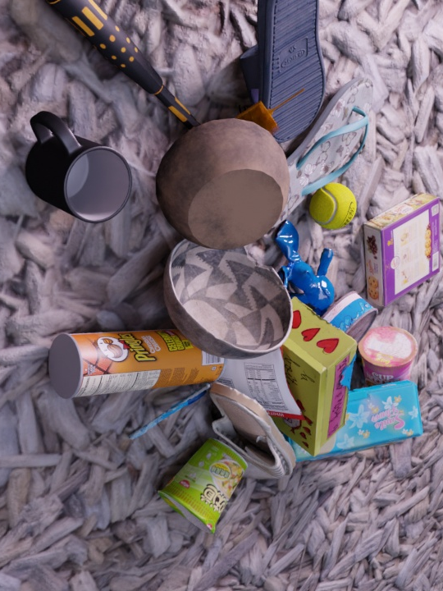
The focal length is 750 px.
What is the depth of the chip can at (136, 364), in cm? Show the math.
Edge pixels: (48, 366), (222, 358)
Real span across the view ≈ 21.5 cm
Span in the image = √((222 − 48)² + (366 − 358)²) = 174 px
Distance from the camera = focal length × real span / span in the image = 750 × 21.5 / 174 = 92.7 cm
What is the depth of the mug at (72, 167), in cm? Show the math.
Edge pixels: (30, 124), (132, 184)
Real span across the view ≈ 12.2 cm
Span in the image = √((132 − 30)² + (184 − 124)²) = 118 px
Distance from the camera = focal length × real span / span in the image = 750 × 12.2 / 118 = 77.5 cm
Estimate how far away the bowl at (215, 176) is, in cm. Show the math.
Edge pixels: (155, 184), (289, 184)
Real span across the view ≈ 15.8 cm
Span in the image = 289 − 155 = 134 px
Distance from the camera = focal length × real span / span in the image = 750 × 15.8 / 134 = 88.4 cm
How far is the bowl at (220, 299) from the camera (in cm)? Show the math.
Edge pixels: (163, 299), (291, 299)
Real span across the view ≈ 16.0 cm
Span in the image = 291 − 163 = 128 px
Distance from the camera = focal length × real span / span in the image = 750 × 16.0 / 128 = 93.8 cm
